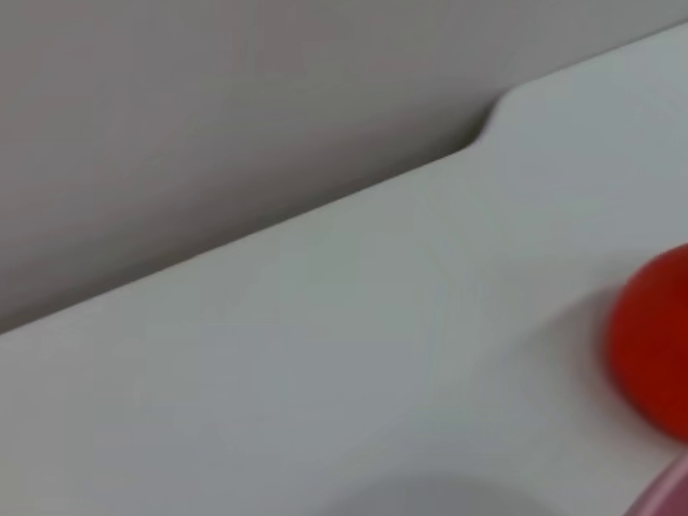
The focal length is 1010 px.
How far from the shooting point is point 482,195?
0.476 m

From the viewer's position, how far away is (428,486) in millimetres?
369

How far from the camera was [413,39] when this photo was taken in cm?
44.4

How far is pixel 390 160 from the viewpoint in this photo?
20.00 inches

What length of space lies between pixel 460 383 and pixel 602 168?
161 mm

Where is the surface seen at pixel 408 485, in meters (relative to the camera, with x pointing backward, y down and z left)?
(-0.367, 0.082, -0.023)

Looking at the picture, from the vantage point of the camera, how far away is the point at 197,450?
35.7 cm

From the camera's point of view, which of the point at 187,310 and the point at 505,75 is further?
the point at 505,75

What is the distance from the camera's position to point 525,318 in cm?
43.1

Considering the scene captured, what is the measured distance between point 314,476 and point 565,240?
0.579 feet

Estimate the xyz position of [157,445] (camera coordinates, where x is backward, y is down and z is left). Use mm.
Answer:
(-355, 66, 66)

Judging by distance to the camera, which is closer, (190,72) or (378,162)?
(190,72)

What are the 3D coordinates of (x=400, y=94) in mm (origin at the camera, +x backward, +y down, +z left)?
(-471, -76, -26)

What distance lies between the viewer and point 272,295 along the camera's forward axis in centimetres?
41.1

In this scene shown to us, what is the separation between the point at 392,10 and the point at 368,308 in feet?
0.403

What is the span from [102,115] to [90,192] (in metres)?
0.038

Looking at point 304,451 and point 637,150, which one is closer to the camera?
point 304,451

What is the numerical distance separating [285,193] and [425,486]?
0.531ft

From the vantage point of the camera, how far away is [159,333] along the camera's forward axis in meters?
0.387

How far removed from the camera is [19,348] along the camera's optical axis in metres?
0.370

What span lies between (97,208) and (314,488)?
5.39 inches
